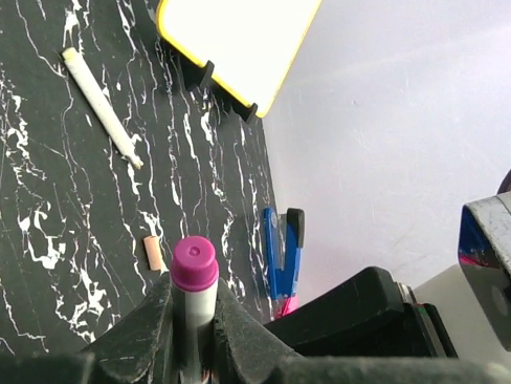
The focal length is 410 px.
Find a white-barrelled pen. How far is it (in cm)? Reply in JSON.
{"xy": [73, 59], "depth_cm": 30.5}
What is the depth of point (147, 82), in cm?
40.9
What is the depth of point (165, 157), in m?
0.42
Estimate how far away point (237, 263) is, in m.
0.56
